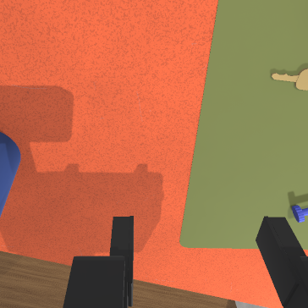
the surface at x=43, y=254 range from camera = 377 mm
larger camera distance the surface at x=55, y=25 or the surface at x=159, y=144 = The surface at x=159, y=144
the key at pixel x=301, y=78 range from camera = 258 mm
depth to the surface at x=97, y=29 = 230 mm
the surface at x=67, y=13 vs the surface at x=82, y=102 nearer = The surface at x=67, y=13
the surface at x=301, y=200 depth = 343 mm
